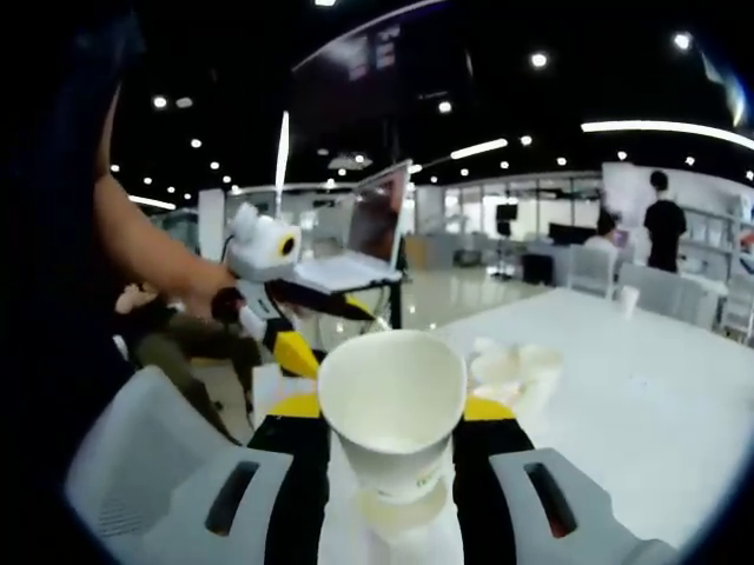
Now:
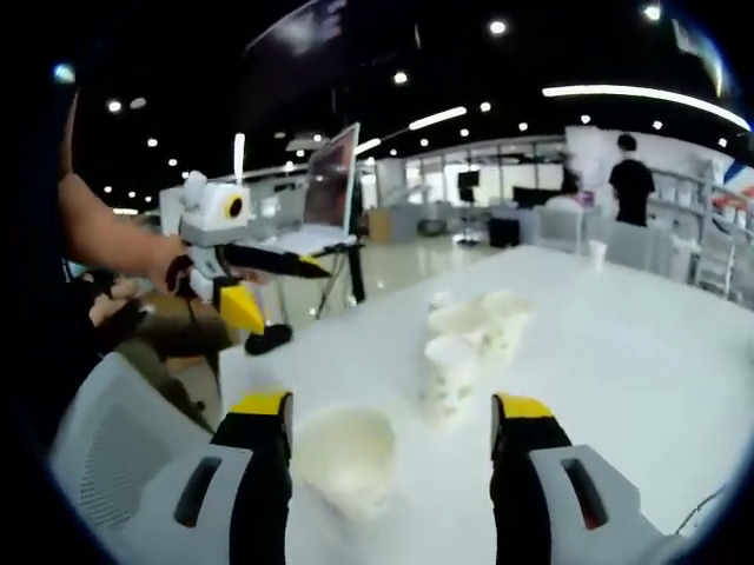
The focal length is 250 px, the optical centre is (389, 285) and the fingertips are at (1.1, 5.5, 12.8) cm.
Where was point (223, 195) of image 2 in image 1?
[277, 236]
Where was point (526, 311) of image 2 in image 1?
[559, 365]
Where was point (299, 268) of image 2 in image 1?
[344, 310]
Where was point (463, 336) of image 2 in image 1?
[500, 386]
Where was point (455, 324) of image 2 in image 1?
[493, 374]
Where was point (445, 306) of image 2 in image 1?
[485, 355]
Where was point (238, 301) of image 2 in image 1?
[296, 349]
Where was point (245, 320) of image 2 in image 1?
[301, 366]
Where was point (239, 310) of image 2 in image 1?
[296, 357]
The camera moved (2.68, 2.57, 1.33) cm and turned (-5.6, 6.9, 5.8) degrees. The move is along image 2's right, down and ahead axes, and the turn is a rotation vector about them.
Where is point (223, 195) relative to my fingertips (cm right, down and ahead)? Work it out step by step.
In image 1: (277, 236)
Lens distortion: too large to triangulate
Estimated depth ≈ 21.3 cm
Right of the camera ≈ -17.9 cm
Down from the camera ≈ -9.7 cm
From the fingertips = (right, down, depth) - fingertips = (-17.9, -9.7, 21.3) - (1.1, 5.5, 12.8) = (-19.0, -15.2, 8.5) cm
Would closing now pinch that exact spot? no
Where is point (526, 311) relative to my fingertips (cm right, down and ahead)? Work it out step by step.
In image 1: (559, 365)
Lens distortion: too large to triangulate
Estimated depth ≈ 29.5 cm
Right of the camera ≈ 18.1 cm
Down from the camera ≈ 3.4 cm
From the fingertips = (right, down, depth) - fingertips = (18.1, 3.4, 29.5) - (1.1, 5.5, 12.8) = (17.0, -2.1, 16.7) cm
Would closing now pinch that exact spot? no
